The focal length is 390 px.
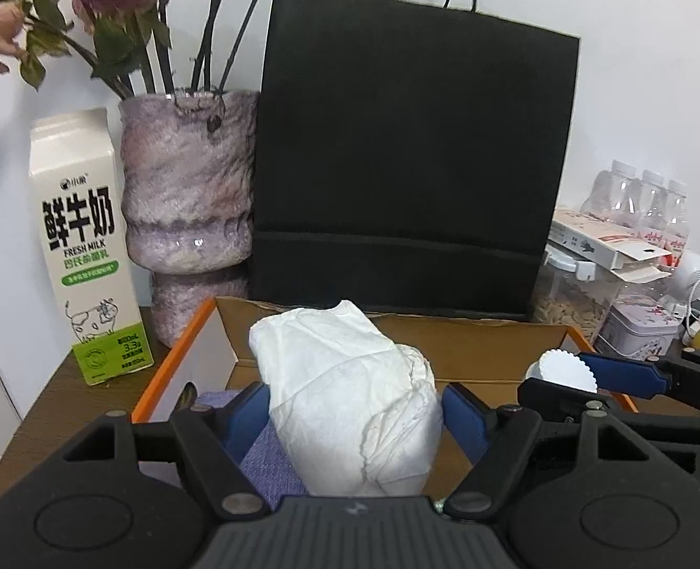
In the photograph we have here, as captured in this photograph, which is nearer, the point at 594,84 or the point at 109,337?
the point at 109,337

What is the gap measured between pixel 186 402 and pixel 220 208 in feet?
0.481

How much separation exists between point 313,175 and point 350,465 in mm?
220

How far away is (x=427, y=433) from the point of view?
13.0 cm

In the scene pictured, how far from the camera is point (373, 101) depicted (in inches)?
10.42

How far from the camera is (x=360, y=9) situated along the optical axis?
0.235 meters

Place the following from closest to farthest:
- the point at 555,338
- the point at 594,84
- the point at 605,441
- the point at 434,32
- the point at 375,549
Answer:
the point at 375,549
the point at 605,441
the point at 434,32
the point at 555,338
the point at 594,84

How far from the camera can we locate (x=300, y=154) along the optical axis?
280mm

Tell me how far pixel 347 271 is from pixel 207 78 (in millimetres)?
189

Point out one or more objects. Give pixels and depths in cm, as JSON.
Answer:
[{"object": "purple cloth", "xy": [271, 458], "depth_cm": 19.9}, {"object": "open cardboard box", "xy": [465, 348], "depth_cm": 32.4}, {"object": "crumpled white tissue wad", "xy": [350, 401], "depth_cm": 13.6}, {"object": "black paper bag", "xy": [412, 155], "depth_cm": 28.2}]

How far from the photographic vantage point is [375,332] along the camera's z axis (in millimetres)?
175

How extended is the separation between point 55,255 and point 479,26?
0.365 meters

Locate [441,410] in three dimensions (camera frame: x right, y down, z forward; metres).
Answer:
(0.035, 0.048, 0.140)

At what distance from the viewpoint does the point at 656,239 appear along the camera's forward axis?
386 millimetres

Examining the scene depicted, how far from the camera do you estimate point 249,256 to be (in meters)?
0.320

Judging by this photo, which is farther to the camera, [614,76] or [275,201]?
[614,76]

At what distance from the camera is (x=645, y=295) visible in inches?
16.25

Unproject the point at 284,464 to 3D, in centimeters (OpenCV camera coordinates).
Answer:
(-3.6, 9.8, 19.5)
